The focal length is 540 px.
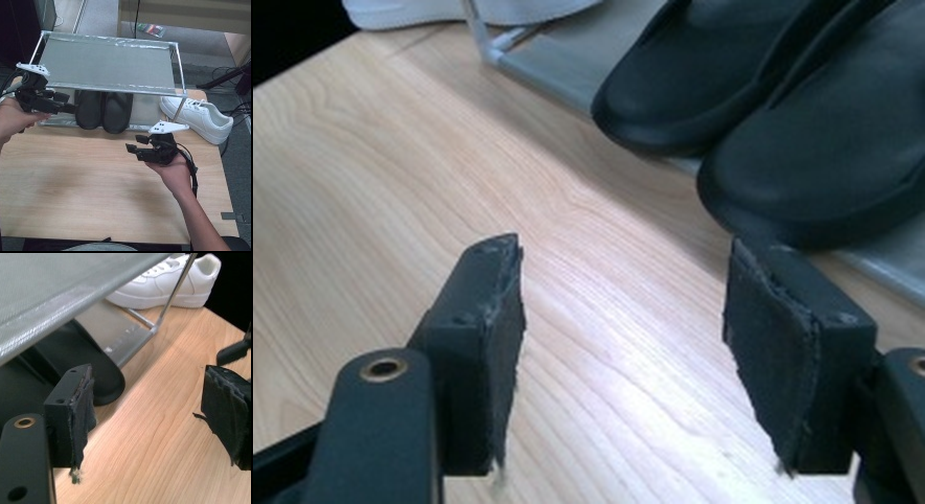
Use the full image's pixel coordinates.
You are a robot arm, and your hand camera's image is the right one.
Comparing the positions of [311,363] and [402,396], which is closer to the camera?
[402,396]

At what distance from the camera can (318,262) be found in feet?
1.035

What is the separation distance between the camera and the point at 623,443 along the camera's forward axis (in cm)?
21.8

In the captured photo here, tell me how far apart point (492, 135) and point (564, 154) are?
2.32 inches

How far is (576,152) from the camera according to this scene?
334mm

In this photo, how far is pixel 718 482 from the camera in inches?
7.97

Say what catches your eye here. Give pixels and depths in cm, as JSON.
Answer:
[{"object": "flip-flops", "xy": [824, 72], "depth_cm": 28.6}]

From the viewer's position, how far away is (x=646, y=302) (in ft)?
0.846

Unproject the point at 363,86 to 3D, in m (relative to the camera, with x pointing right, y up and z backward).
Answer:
(-0.184, 0.135, -0.434)

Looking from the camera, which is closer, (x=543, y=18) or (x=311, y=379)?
(x=311, y=379)

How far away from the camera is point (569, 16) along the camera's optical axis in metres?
0.429

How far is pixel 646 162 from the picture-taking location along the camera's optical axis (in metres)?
0.316

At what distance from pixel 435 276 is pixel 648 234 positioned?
0.117 metres

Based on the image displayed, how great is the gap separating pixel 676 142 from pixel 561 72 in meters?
0.138

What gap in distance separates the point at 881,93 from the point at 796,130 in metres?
0.053

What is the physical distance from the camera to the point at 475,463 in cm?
7.5

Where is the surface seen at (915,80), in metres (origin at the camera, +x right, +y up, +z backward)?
(0.168, 0.088, -0.276)

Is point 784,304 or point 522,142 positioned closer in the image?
point 784,304
